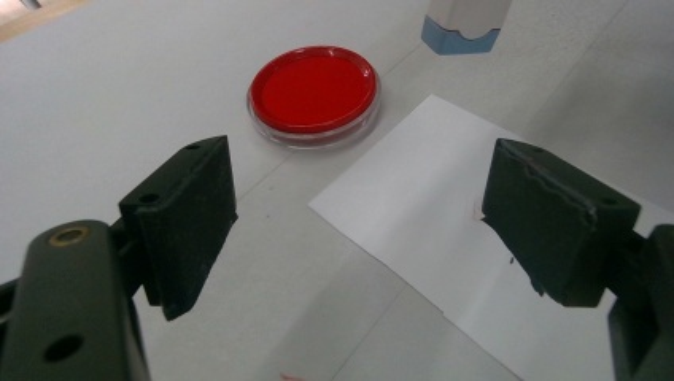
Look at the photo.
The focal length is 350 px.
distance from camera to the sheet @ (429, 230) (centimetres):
16.0
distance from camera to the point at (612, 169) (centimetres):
17.0
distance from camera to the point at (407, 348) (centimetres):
13.3
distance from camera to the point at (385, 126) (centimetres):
20.1
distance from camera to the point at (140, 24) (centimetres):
29.4
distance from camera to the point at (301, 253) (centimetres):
16.0
